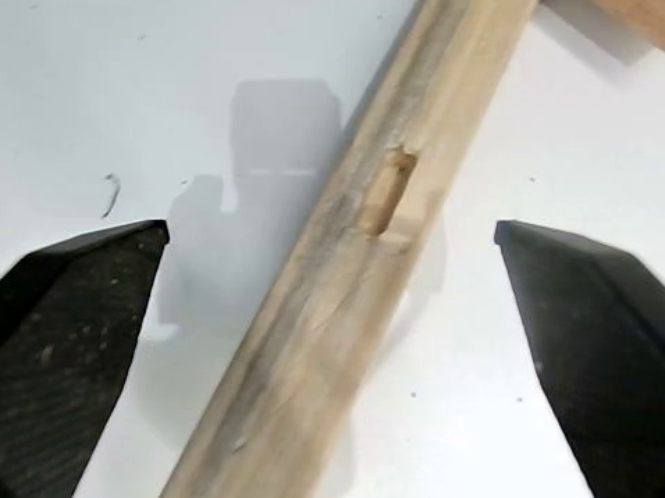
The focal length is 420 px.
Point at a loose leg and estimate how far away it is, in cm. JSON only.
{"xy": [369, 252], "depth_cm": 12.8}
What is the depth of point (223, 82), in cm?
17.4
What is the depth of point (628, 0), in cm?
14.1
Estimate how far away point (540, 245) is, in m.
0.083
